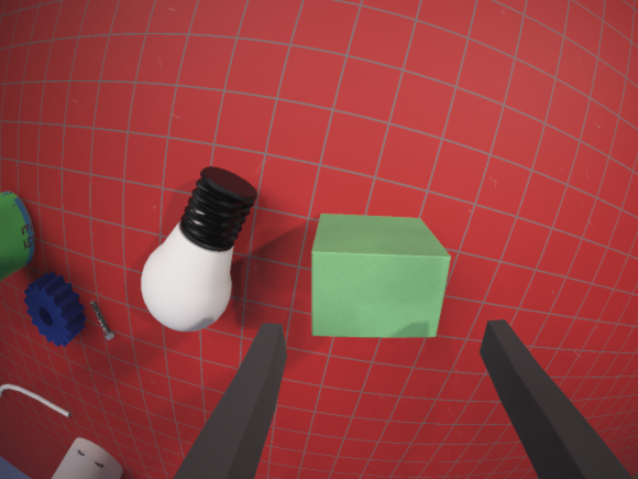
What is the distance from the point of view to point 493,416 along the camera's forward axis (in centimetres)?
19.3

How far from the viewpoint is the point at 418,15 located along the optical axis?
0.389 ft

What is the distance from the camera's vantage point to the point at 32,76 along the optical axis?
0.134 metres

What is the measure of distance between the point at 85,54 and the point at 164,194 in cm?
9.6

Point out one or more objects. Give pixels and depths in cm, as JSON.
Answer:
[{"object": "gear", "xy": [58, 306], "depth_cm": 16.2}, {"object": "block", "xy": [376, 278], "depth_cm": 10.8}, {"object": "bulb", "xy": [198, 253], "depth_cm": 12.4}, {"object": "bottle", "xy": [83, 478], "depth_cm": 20.5}, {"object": "bolt", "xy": [102, 322], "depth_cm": 17.9}]

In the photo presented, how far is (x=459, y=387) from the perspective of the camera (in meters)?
0.183

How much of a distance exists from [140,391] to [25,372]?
0.163m

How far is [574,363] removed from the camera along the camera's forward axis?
0.175 m

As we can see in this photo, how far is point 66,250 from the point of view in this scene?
169 mm

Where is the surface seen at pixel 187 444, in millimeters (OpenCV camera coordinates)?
(-112, 164, 221)

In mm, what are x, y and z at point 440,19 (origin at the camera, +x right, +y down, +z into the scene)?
(51, -99, 118)

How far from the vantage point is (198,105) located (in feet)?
0.455

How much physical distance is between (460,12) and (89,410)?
1.268 feet

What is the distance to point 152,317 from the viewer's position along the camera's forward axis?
17.9cm

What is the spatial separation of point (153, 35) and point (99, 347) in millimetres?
199
